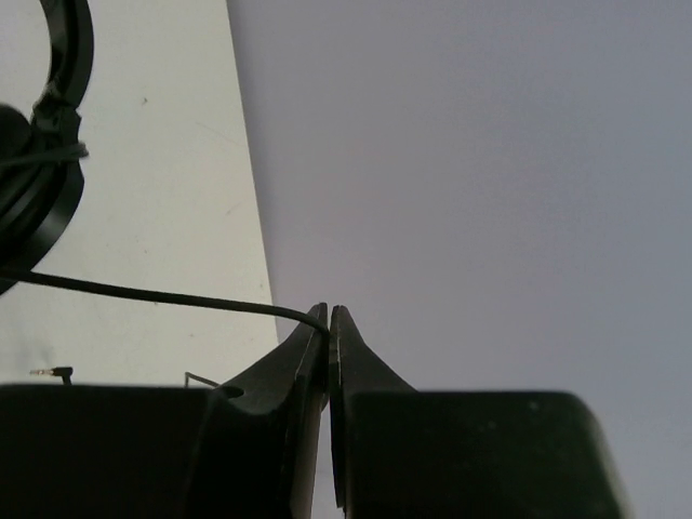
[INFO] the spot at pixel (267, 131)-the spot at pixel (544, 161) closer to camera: The spot at pixel (544, 161).
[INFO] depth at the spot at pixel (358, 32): 50.0 centimeters.
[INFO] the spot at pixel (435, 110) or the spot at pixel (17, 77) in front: The spot at pixel (17, 77).
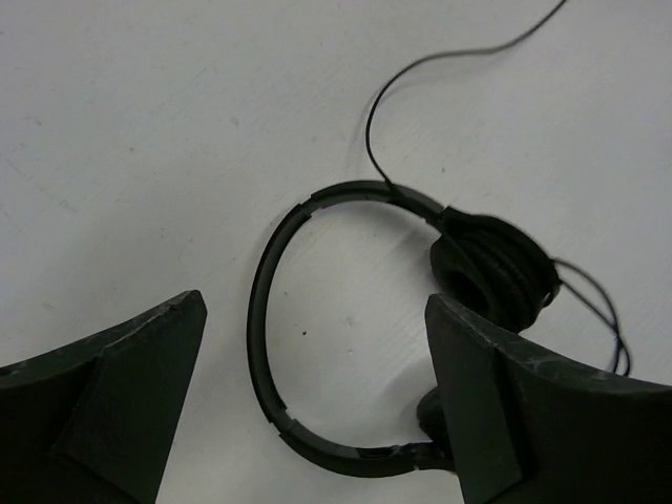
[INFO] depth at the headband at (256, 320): 25.2 centimeters.
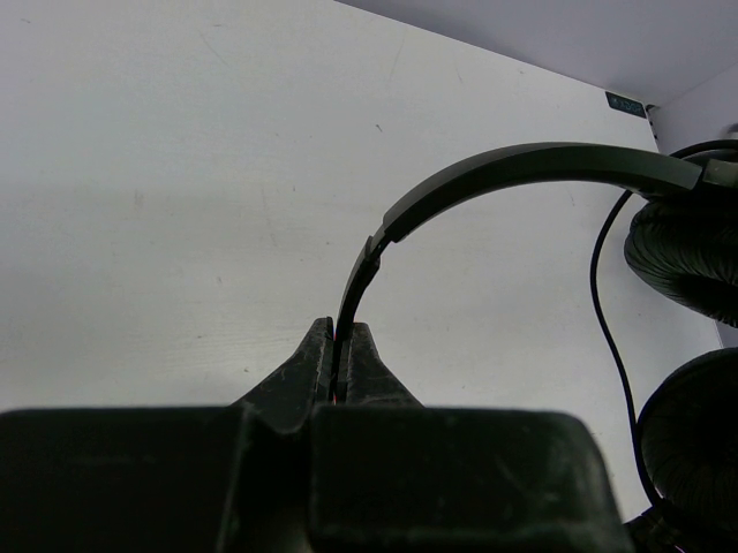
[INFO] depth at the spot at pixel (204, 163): 41.4 centimeters.
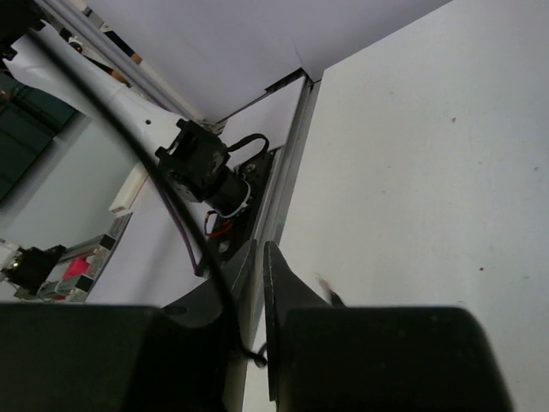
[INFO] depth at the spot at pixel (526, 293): 22.5 centimeters.
